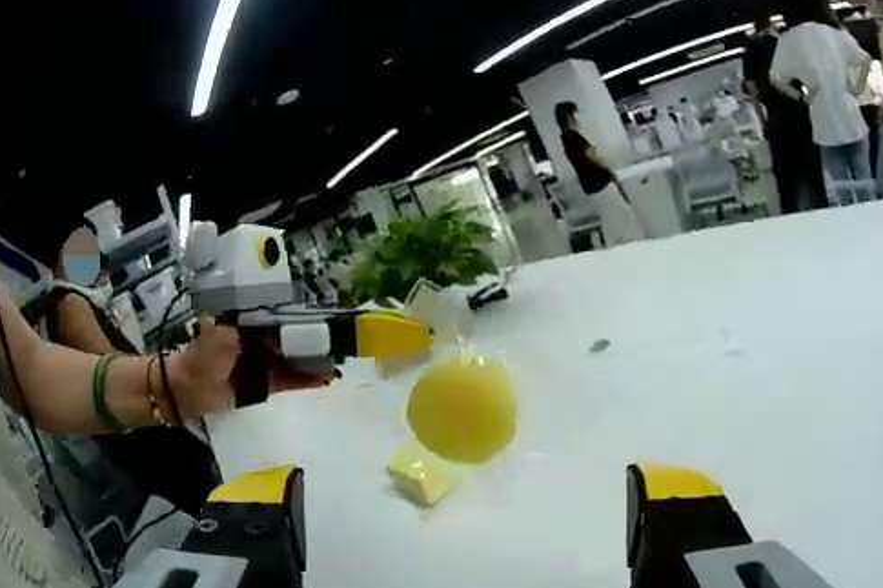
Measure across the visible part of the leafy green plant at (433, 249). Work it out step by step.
Actual size: about 34.9 cm
Edge pixels: (356, 268), (492, 236)
Apparent size = sqrt((492 - 356)^2 + (268 - 236)^2) = 140 px
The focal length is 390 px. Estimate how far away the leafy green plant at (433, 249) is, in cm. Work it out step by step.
Distance from the camera = focal length * actual size / apparent size = 390 * 34.9 / 140 = 97.2 cm
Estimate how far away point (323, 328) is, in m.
0.236
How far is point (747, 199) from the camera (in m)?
2.398
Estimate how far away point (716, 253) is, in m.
0.740
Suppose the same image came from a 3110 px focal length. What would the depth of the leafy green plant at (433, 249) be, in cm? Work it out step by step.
Distance from the camera = focal length * actual size / apparent size = 3110 * 34.9 / 140 = 775.3 cm
